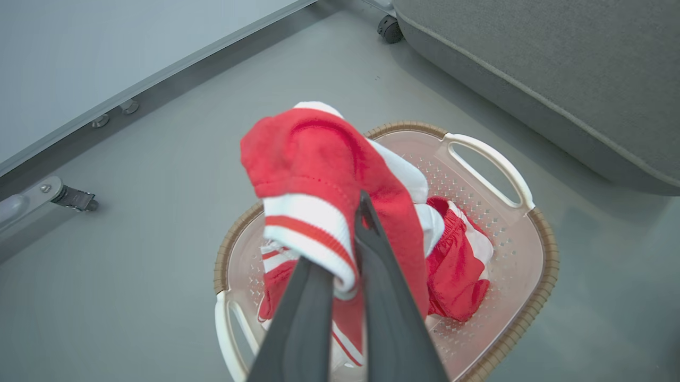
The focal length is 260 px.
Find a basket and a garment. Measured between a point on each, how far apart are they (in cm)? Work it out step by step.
Basket: at (475, 343), depth ≈ 23.8 cm
Garment: at (461, 255), depth ≈ 29.8 cm
Offset in the image plane ≈ 6.8 cm
Depth offset = 29.8 - 23.8 = 6.0 cm
Straight-line distance = sqrt(offset in the image plane^2 + depth offset^2) = sqrt(6.8^2 + 6.0^2) = 9.1 cm
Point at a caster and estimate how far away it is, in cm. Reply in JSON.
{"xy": [388, 27], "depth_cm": 59.2}
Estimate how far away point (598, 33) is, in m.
0.267
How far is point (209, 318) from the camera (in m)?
0.382
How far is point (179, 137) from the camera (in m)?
0.554
